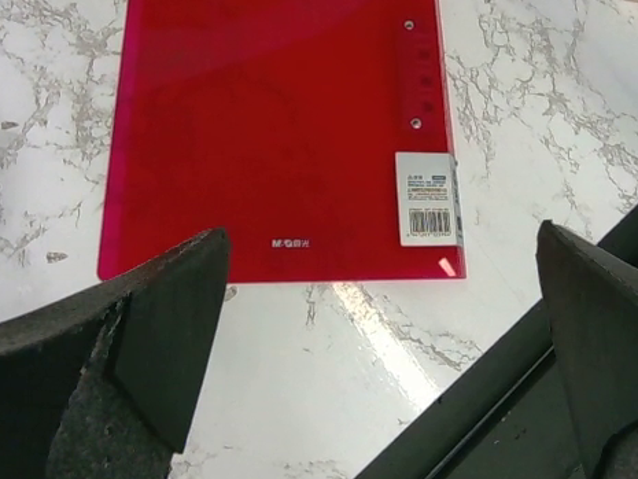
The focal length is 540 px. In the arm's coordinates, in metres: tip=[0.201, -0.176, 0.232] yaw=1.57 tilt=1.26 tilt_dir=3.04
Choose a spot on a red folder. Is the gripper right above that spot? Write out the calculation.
Red folder: pixel (283, 73)
Spot straight below the gripper: (283, 321)
Gap right in the picture: about -0.012 m
Gap up in the picture: about 0.177 m
Picture right, in the arm's axes = (cos(yaw), sin(yaw)) = (cos(1.57), sin(1.57)) = (0.001, 1.000)
Picture up, in the arm's axes = (-sin(yaw), cos(yaw)) = (-1.000, 0.001)
Move = gap right * picture right + gap up * picture up = -0.012 * (0.001, 1.000) + 0.177 * (-1.000, 0.001) = (-0.177, -0.012) m
Target = tip + move = (0.201, -0.176) + (-0.177, -0.012) = (0.024, -0.188) m
Distance to move = sqrt((-0.177)^2 + (-0.012)^2) = 0.177 m
Lined up (within 0.02 m)? 0.177 >= 0.02, so no
